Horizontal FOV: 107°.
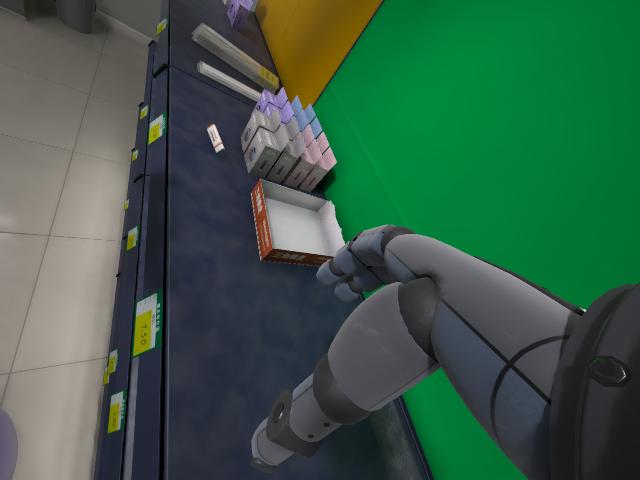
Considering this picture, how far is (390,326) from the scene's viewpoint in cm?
6.7

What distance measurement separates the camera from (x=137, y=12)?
218.0 cm

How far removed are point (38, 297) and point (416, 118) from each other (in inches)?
61.84

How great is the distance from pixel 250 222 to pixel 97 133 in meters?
1.90

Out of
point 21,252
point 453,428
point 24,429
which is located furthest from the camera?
point 21,252

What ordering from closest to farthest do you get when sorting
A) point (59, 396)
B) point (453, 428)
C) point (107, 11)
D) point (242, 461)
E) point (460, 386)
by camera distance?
point (460, 386) < point (242, 461) < point (453, 428) < point (59, 396) < point (107, 11)

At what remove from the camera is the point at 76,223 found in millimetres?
1246

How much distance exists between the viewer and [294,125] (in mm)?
528

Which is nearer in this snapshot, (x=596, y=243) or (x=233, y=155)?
(x=596, y=243)

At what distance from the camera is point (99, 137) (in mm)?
1579

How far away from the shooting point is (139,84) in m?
2.06

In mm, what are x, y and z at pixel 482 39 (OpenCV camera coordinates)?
(255, -315, 376)

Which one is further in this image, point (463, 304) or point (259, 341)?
point (259, 341)

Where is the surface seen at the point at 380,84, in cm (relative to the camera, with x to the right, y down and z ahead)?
(13.2, -33.9, 52.2)

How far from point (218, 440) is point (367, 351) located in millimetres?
269

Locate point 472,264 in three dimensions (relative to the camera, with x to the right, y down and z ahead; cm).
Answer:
(4.2, 0.7, 6.6)

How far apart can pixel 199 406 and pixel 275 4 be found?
1364 mm

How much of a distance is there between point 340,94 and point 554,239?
551 mm

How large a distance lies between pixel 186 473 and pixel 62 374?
1.21 meters

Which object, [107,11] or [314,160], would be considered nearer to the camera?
[314,160]

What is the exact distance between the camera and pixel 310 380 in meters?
0.09

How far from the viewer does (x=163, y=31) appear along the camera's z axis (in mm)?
626

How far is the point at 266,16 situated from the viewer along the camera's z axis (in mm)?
1046
